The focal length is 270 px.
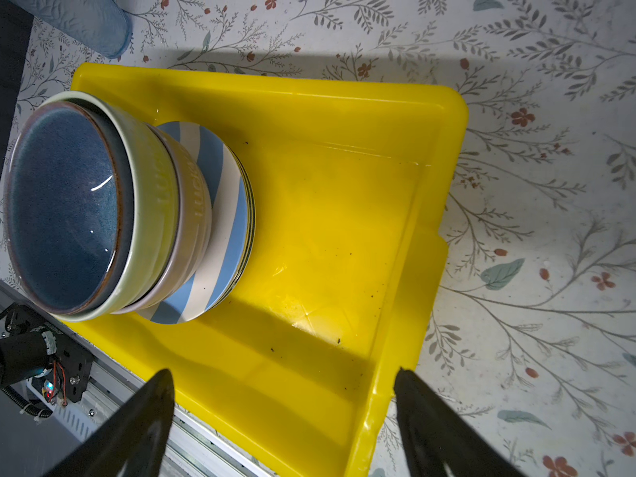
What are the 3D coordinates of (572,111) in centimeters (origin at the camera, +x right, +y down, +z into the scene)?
(19.1, -9.1, 22.6)

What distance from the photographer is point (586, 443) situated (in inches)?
8.60

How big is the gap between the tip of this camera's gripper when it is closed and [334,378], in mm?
184

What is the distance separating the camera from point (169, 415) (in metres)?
0.075

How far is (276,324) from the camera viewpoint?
0.279 metres

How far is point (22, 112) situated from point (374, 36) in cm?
61.9

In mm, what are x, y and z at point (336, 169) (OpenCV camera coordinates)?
(16, -64, 267)

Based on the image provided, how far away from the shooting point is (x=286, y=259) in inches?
10.91

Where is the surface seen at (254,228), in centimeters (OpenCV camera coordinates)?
(-6.5, -1.0, 26.1)

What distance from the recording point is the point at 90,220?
0.228 meters

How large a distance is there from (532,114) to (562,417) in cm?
21.5

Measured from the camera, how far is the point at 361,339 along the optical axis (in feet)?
0.842

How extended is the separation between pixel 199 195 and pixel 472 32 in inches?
10.54

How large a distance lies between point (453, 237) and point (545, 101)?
0.119 metres

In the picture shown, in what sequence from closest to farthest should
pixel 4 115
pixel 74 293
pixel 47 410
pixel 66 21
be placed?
pixel 74 293 → pixel 66 21 → pixel 47 410 → pixel 4 115

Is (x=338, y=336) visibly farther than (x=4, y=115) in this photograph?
No

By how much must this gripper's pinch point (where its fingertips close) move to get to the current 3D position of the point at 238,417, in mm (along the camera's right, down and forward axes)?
(-46, 73, 97)

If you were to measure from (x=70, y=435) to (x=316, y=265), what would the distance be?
45.1 centimetres

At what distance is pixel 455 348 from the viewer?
0.241 metres

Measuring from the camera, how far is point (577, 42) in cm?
22.7

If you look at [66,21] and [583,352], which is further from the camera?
[66,21]

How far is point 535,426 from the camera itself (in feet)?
0.741

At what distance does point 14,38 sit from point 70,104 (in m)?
0.584

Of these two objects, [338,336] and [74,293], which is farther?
[338,336]

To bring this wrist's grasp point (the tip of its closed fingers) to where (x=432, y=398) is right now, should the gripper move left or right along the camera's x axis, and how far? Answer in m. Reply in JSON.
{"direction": "right", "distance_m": 0.045}

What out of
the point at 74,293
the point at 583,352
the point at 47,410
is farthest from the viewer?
the point at 47,410

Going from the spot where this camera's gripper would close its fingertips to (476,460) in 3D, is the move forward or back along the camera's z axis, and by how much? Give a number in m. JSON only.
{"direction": "back", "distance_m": 0.030}
